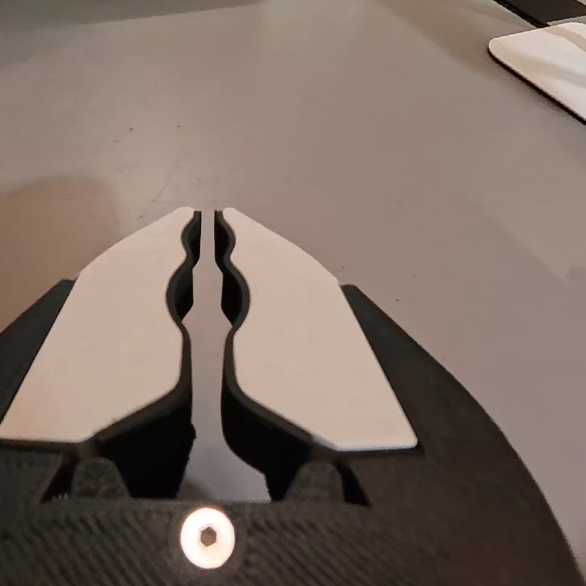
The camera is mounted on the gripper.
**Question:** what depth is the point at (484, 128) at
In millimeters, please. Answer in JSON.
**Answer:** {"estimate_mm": 331}

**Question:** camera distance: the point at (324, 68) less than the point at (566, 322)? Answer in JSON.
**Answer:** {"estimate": false}

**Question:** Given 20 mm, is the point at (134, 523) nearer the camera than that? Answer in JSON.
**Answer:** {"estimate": false}

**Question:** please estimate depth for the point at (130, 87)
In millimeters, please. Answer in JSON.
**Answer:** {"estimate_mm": 256}

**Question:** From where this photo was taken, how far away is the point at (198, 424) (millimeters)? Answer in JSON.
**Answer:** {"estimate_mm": 170}

